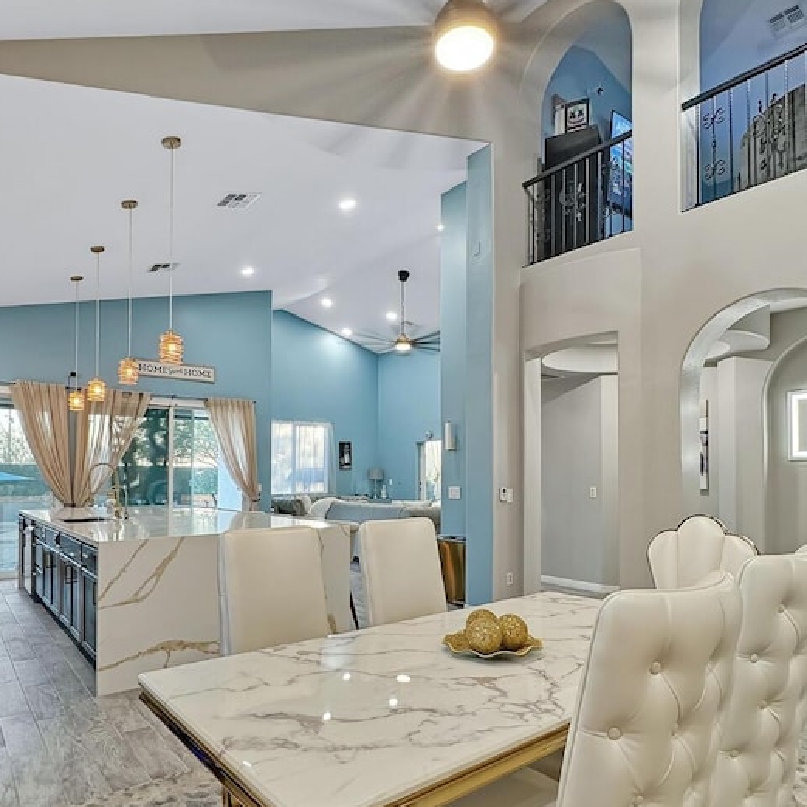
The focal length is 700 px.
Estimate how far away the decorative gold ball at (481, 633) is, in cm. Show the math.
Edges: (486, 611), (486, 655)
Actual size ~ 12.5 cm
Apparent size = 655 - 611 = 44 px
Distance from the camera = focal length * actual size / apparent size = 700 * 12.5 / 44 = 198.9 cm
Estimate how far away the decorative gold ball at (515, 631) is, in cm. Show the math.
Edges: (514, 614), (514, 653)
Actual size ~ 11.1 cm
Apparent size = 653 - 614 = 39 px
Distance from the camera = focal length * actual size / apparent size = 700 * 11.1 / 39 = 199.2 cm
